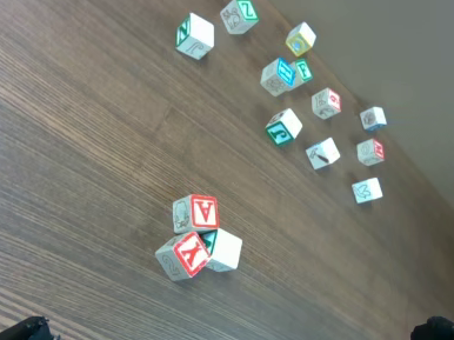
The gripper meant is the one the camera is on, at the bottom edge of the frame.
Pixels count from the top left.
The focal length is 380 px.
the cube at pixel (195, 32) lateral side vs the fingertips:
left
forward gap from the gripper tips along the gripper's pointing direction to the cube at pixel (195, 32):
35.7cm
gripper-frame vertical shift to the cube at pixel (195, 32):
5.7cm up
